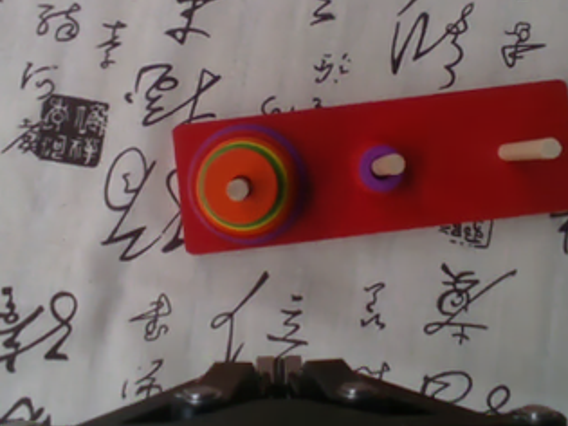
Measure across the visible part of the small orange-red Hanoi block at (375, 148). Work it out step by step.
Physical size ≈ 5.6 cm
Endpoints: (370, 104), (385, 229)
Size in the image = sqrt((385 - 370)^2 + (229 - 104)^2) = 126 px
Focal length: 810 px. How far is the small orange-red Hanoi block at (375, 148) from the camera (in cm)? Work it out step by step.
Depth = focal length * physical size / size in the image = 810 * 5.6 / 126 = 36.0 cm
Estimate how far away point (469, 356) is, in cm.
36.7
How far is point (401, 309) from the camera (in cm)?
36.9
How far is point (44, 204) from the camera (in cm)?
37.1
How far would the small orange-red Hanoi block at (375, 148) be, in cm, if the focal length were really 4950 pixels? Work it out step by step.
Depth = focal length * physical size / size in the image = 4950 * 5.6 / 126 = 220.0 cm
